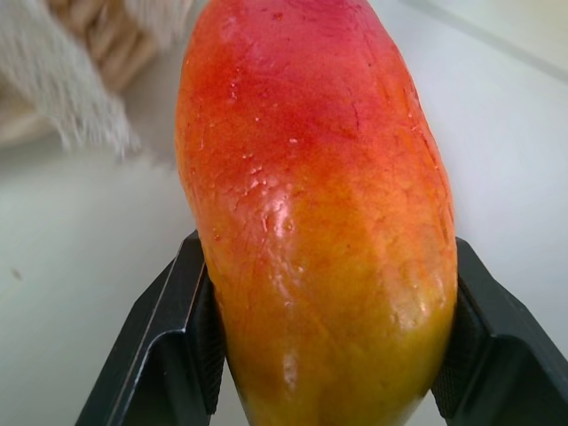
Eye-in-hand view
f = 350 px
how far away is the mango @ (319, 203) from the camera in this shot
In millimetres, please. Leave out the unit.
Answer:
55
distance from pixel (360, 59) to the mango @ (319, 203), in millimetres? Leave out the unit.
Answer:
28
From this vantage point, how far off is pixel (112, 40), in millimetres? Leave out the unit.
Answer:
107
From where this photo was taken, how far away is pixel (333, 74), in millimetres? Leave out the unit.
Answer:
60
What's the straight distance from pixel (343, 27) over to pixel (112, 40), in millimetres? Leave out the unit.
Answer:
79
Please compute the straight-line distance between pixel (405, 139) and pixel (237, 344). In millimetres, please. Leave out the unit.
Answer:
46
